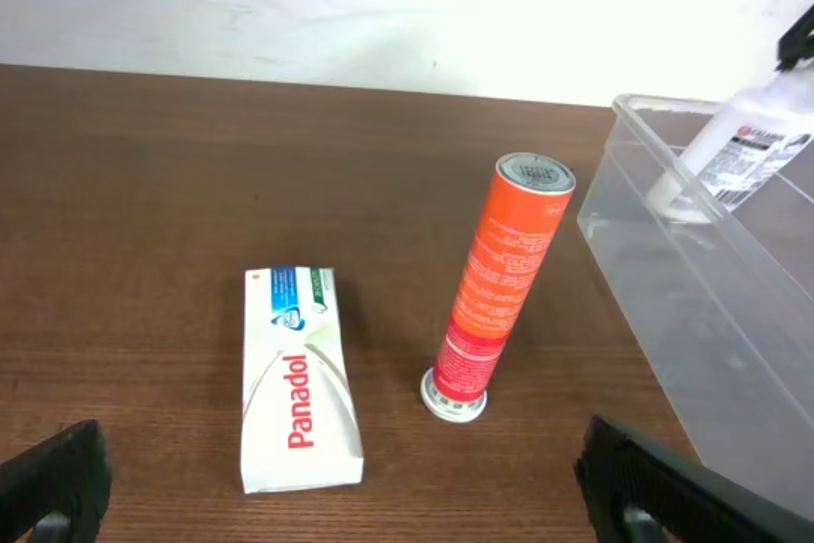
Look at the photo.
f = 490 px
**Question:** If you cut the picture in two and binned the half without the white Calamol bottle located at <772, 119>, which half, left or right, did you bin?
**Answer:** left

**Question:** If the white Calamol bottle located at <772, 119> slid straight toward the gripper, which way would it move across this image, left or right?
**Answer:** left

